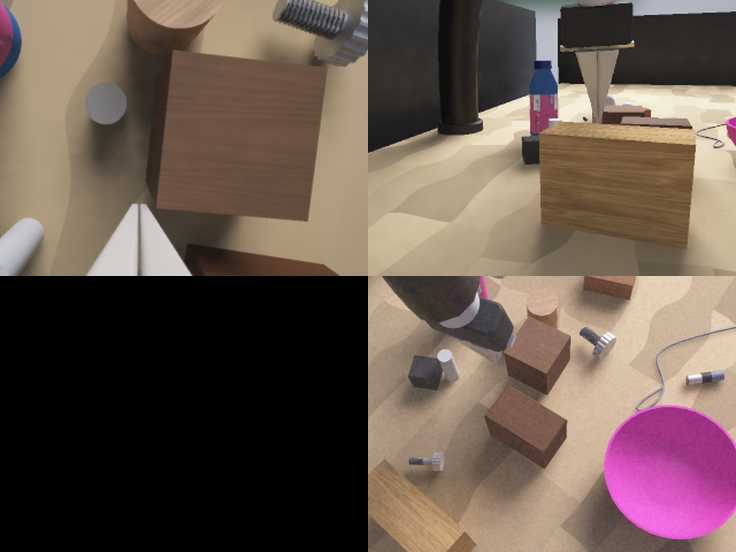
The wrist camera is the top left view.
Would a move to the left bring the gripper in line with the bolt at pixel (335, 25)? -> No.
Find: distance between gripper tips and the cylinder at pixel (106, 103). (Unit: inches) Round it. -> About 2 inches.
How far ahead of your fingertips is the bolt at pixel (335, 25), counting only the way the gripper faces (inches)? Round it. -> About 2 inches.
